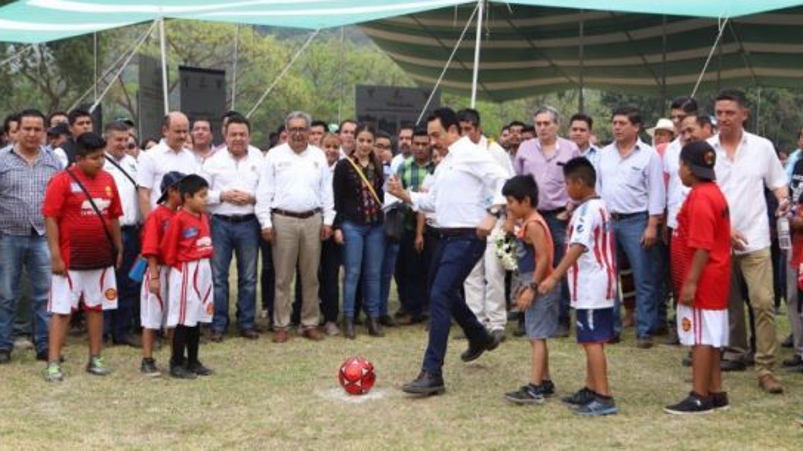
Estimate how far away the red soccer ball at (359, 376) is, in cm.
567.6
